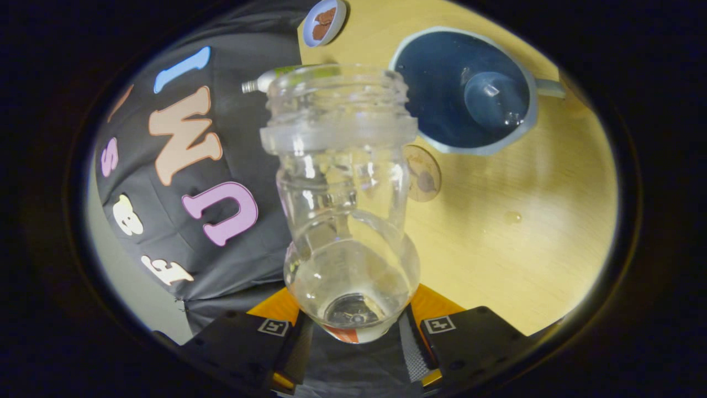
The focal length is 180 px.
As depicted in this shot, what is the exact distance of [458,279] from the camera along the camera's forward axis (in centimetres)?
24.9

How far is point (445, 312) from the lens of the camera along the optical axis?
0.252 feet

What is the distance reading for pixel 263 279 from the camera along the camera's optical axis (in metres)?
0.686

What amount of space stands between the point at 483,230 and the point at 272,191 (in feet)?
2.233

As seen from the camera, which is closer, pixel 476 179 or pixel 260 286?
pixel 476 179

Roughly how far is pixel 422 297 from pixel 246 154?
2.214ft

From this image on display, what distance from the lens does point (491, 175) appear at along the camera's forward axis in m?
0.146

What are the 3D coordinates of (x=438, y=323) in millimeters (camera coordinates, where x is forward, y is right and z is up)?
(63, 38, -65)

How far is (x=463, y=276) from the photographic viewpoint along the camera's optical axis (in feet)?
0.777

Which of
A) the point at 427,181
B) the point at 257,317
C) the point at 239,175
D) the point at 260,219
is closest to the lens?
the point at 257,317

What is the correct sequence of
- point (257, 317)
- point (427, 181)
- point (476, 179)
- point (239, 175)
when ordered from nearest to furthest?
point (257, 317)
point (476, 179)
point (427, 181)
point (239, 175)

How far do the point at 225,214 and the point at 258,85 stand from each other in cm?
59.7

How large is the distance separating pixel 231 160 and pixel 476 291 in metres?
0.785

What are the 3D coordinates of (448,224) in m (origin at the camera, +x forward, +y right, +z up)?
(0.234, 0.128, -0.030)

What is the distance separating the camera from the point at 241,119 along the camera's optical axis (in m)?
0.454

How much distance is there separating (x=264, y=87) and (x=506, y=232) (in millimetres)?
403

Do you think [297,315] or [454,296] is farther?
[454,296]

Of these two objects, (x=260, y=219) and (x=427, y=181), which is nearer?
(x=427, y=181)

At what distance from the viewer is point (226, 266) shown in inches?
23.20

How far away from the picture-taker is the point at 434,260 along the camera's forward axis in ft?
0.978

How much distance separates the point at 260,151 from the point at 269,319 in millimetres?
641

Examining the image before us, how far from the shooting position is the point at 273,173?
615 mm

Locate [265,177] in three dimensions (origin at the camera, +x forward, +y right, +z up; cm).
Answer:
(60.5, -34.6, 12.4)
